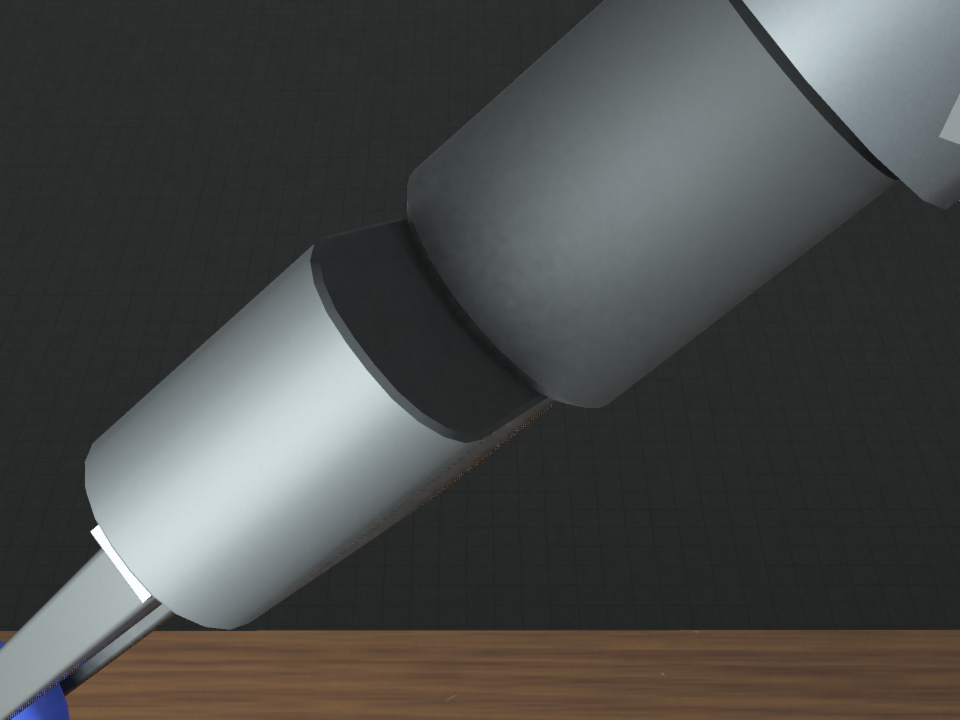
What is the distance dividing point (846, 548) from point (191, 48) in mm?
1824

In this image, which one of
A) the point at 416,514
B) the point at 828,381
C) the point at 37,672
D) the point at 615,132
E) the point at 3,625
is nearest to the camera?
the point at 615,132

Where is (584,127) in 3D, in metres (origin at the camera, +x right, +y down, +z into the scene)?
(0.017, -0.039, 0.274)

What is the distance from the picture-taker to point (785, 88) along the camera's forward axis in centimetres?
26.1

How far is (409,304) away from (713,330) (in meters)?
2.379

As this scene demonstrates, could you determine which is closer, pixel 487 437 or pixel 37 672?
pixel 487 437

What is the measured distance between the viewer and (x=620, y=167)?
10.69 inches

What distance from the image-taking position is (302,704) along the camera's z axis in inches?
33.80

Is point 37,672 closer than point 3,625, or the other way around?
point 37,672

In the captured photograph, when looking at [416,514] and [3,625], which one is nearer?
[3,625]

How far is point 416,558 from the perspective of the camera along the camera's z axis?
87.22 inches

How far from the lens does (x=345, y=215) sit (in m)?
2.886

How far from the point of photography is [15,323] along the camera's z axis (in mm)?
2631

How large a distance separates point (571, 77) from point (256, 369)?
0.073 metres

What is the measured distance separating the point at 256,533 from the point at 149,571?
0.021m

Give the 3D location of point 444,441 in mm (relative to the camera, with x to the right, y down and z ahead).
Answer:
(-6, 13, 260)

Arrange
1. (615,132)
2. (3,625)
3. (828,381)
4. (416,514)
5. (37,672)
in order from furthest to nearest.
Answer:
(828,381) > (416,514) > (3,625) > (37,672) > (615,132)

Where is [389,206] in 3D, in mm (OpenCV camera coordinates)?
(-160, -272, 2910)

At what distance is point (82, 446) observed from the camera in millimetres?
2395

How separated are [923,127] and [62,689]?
246mm

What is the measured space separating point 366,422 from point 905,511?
7.009 feet

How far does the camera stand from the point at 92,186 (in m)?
2.959

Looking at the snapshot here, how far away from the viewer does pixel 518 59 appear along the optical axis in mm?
3351
